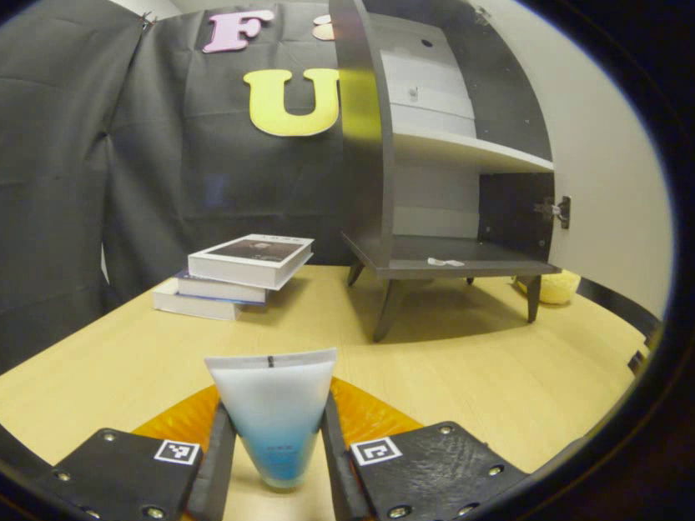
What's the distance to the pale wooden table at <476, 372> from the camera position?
Looks like 323 millimeters.
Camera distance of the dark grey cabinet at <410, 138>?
Roughly 346 millimeters.
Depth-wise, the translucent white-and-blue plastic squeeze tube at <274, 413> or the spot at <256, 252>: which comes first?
The translucent white-and-blue plastic squeeze tube at <274, 413>, by the look of it.
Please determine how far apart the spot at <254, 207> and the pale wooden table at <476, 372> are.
It's about 735 millimeters.
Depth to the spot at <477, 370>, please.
It's about 328 millimeters away.
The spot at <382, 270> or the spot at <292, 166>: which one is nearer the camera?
the spot at <382, 270>
